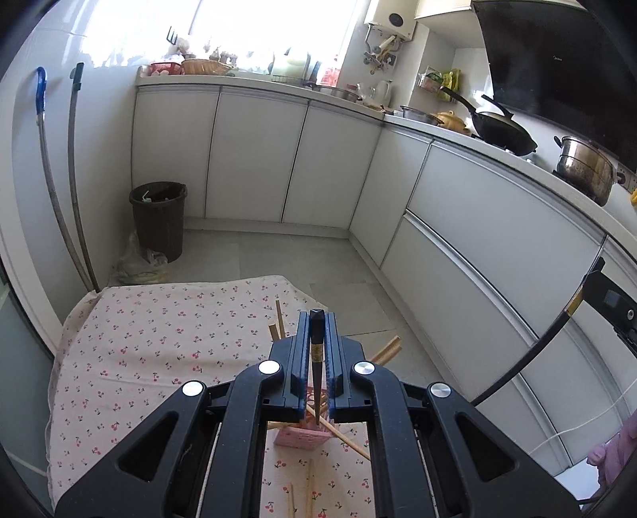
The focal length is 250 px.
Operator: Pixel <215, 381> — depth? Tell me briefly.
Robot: 357 millimeters or so.
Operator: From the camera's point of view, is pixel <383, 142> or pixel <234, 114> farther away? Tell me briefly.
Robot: My answer is pixel <383, 142>.
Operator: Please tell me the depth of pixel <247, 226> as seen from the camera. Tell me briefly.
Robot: About 1235 millimeters.
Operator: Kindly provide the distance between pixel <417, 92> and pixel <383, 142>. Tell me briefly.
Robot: I'd say 575 millimeters.
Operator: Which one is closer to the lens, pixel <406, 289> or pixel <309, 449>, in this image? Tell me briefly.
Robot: Pixel <309, 449> is nearer the lens.
